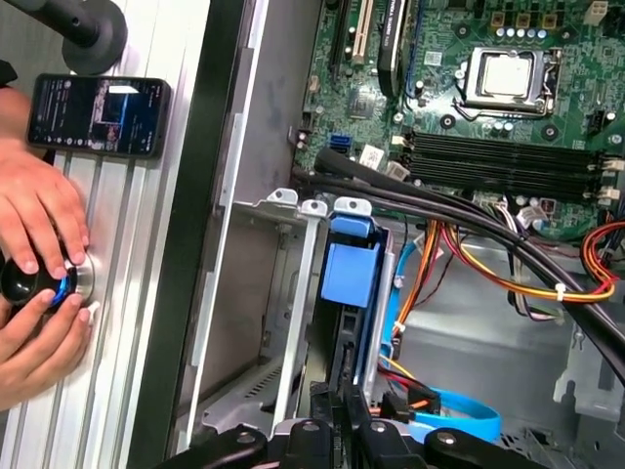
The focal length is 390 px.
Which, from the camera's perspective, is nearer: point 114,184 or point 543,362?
point 543,362

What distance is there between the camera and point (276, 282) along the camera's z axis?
0.34 m

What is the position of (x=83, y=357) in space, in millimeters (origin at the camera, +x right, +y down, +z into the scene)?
(-233, 120, 389)

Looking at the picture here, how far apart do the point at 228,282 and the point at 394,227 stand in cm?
14.8

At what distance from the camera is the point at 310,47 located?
33.1cm

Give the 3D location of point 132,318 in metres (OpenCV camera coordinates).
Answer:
(-0.180, 0.078, 0.383)

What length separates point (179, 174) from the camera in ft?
0.59

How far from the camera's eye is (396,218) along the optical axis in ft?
1.05

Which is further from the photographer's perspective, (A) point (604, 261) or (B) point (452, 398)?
(A) point (604, 261)

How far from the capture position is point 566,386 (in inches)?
9.55

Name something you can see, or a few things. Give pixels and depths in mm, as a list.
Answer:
- disk (352, 283): 176 mm
- phone (99, 116): 388 mm

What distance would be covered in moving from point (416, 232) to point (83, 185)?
34.1 cm

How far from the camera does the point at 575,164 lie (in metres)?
0.28

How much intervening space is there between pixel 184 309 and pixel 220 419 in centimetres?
6.4

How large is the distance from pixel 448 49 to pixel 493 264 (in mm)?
178

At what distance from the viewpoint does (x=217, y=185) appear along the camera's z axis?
0.18 meters

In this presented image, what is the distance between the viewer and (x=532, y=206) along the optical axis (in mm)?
274

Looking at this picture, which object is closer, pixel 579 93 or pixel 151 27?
pixel 579 93
